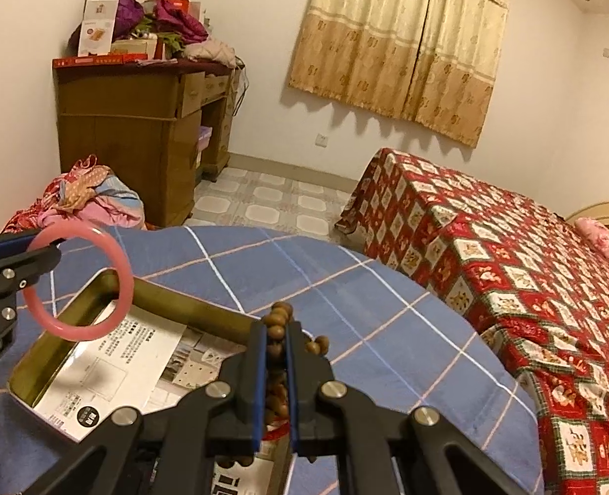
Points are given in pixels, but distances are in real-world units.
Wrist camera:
> how far apart point 506,158 and point 196,319
Use a full sentence.
The 3D distance between point 506,158 and point 196,319 comes to 110.5 inches.
> At what distance from the camera does point 133,226 appear? Use a full sentence.
From where the picture was taken, point 133,226 is about 39.1 inches away.
> Straight-line distance, point 364,188 to point 133,226? Use a full sentence.
Point 364,188 and point 133,226 are 43.3 inches apart.
> What's the z-distance of point 350,382 from the camera? Use a full sentence.
The estimated depth of point 350,382 from the camera is 10.3 inches.
> Work out how far point 507,93 is from point 103,132. Use a full sentence.
As the crow flies, point 507,93 to point 103,132 is 108.8 inches.
> What's the z-distance of point 196,319 from the camera? Use a full sentence.
From the viewpoint of this photo, point 196,319 is 10.1 inches away.
> Which sits closer to the camera, point 364,188 or point 506,158, in this frame? Use a full sentence.
From the camera's viewpoint, the closer of point 364,188 and point 506,158 is point 364,188.
> Distance of point 103,132 from the lens? Use a full sentence.
The depth of point 103,132 is 37.7 inches.
